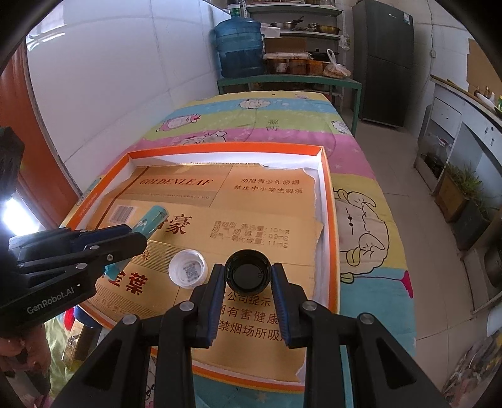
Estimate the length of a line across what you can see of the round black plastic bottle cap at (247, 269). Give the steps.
Real size: about 3.0 cm
Endpoints: (247, 249), (249, 295)
Size in the image = sqrt((249 - 247)^2 + (295 - 249)^2) = 46 px
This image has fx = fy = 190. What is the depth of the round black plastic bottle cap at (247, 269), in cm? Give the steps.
Distance = focal length * real size / size in the image = 190 * 3.0 / 46 = 12.4 cm
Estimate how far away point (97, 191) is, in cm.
21.5
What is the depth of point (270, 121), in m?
0.347
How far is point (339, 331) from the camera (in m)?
0.065
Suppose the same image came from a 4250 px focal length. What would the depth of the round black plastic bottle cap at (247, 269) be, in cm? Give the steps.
Distance = focal length * real size / size in the image = 4250 * 3.0 / 46 = 277.2 cm
